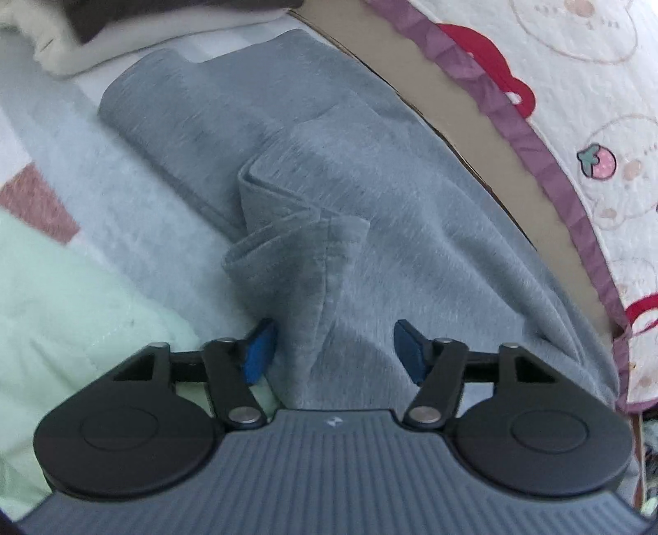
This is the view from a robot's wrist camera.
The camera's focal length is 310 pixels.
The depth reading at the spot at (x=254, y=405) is 7 centimeters.
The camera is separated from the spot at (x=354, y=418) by 6 centimeters.
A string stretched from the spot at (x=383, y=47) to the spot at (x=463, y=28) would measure 13 centimeters.
